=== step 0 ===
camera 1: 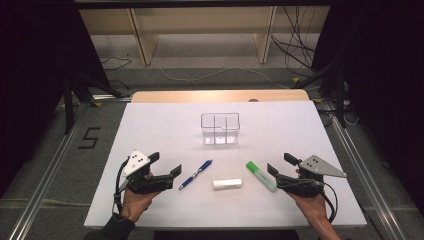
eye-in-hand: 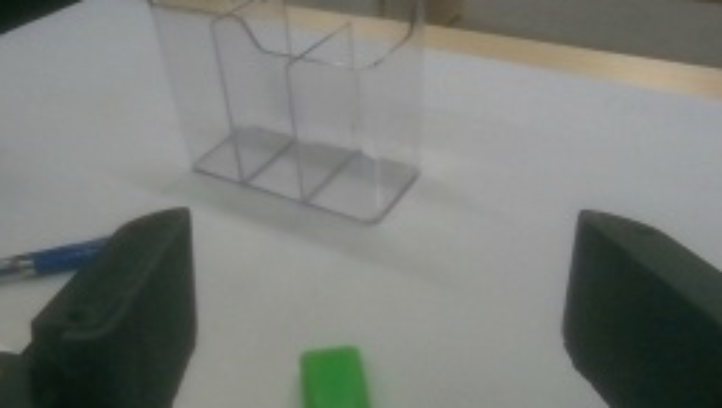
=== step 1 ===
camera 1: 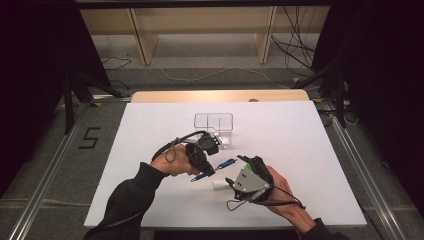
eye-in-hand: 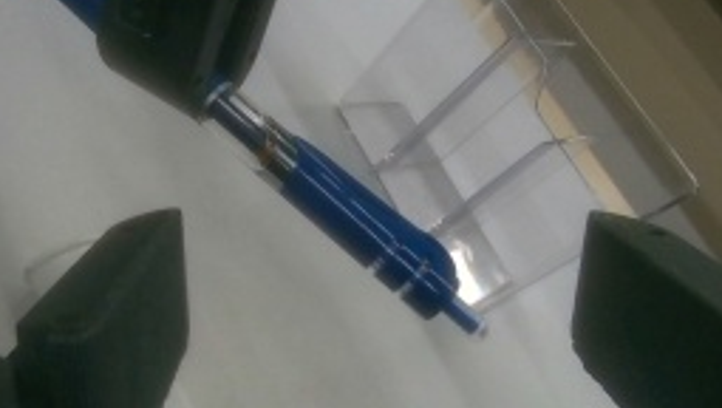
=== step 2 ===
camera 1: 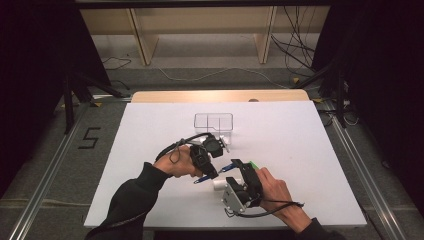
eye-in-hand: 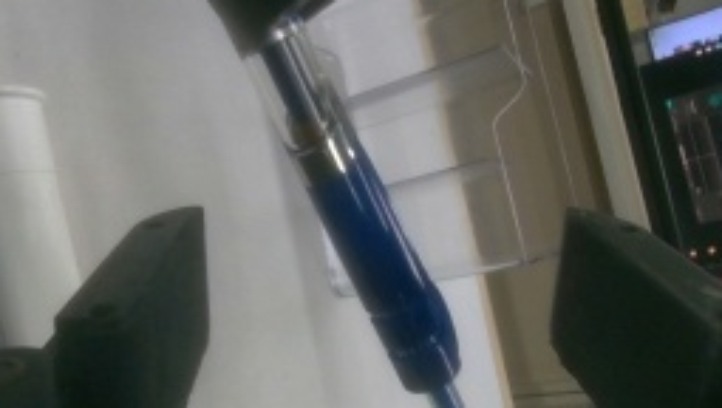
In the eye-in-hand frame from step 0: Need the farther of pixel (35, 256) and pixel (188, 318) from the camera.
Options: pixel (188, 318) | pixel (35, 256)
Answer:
pixel (35, 256)
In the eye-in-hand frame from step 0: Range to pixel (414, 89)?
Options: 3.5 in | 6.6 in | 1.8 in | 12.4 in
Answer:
12.4 in
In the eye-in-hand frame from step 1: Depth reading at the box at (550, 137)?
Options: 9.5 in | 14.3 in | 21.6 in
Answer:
9.5 in
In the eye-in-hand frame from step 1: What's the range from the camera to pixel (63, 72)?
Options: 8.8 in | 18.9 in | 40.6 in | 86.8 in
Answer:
8.8 in
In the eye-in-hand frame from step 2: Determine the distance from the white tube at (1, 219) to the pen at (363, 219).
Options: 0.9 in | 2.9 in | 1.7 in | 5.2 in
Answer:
2.9 in
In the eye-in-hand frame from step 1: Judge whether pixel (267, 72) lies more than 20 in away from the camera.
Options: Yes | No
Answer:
No
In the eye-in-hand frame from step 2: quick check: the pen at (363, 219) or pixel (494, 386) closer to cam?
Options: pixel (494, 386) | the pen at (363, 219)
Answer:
the pen at (363, 219)
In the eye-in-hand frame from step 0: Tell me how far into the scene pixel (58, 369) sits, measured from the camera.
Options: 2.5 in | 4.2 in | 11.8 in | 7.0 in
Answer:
2.5 in
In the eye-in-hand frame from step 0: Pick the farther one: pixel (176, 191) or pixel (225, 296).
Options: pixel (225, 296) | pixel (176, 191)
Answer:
pixel (176, 191)
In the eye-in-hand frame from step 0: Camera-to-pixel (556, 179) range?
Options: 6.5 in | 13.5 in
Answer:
13.5 in
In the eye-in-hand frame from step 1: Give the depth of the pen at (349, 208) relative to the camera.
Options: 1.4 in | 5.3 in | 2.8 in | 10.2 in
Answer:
5.3 in
